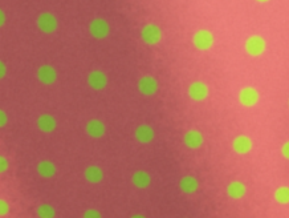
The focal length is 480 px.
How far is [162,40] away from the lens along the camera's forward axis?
0.10 meters

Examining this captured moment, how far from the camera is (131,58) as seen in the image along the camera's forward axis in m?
0.11

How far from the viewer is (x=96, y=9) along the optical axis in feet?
0.34

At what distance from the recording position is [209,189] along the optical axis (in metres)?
0.11
